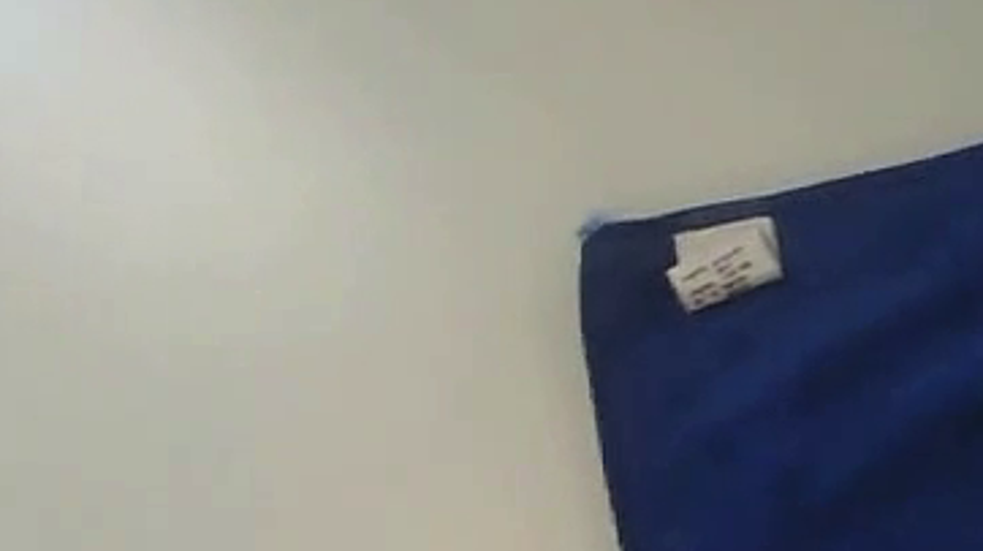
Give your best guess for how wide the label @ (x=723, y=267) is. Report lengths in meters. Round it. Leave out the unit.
0.02
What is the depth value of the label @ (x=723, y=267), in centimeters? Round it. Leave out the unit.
33
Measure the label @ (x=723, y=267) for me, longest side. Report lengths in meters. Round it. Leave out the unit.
0.03
